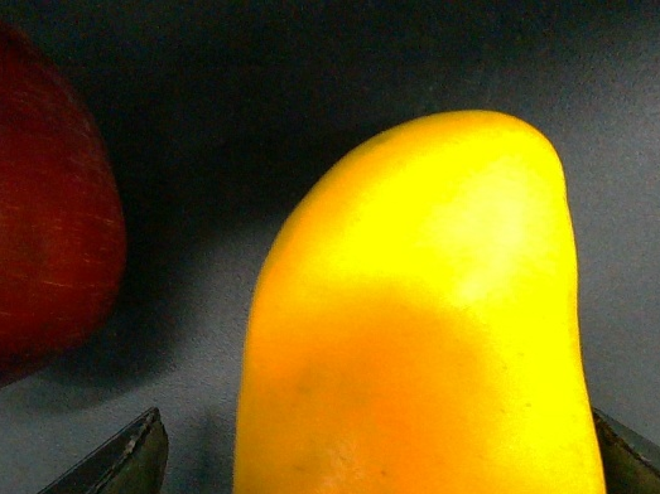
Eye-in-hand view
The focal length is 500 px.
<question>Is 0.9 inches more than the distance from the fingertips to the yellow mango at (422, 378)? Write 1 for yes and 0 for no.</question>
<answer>0</answer>
